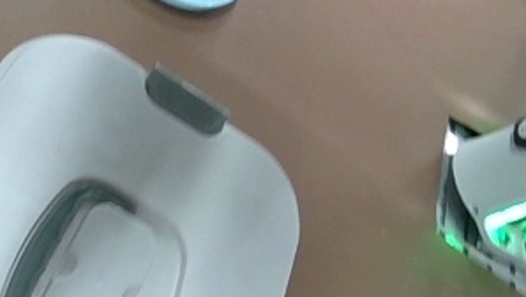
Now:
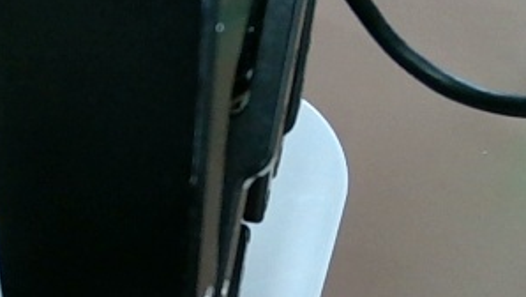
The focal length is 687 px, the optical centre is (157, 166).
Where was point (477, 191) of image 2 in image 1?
[376, 266]
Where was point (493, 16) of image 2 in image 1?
[391, 115]
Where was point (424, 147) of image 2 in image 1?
[334, 221]
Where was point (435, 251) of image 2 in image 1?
out of view
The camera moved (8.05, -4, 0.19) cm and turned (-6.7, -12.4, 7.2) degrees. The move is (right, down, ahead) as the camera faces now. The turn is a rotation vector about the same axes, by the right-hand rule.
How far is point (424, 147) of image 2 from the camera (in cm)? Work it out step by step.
Same point in image 1: (334, 221)
Lens distortion: small
Corrected for the turn = (334, 221) rotated by (6.7, 12.4, -7.2) degrees = (505, 107)
Shift in x = 505 - 424 = 81 px
Pixels from centre = 505 - 157 = 348 px
Depth = (focal length * move right - pixels from centre * move ahead) / shift = (687 * 8.05 - 348 * 0.19) / 81 = (5530.35 - 66.12) / 81 = 5464.23 / 81 = 67.5 cm
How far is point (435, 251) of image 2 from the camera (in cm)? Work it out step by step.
Same point in image 1: out of view, so can't triangulate
Depth: about 64.3 cm
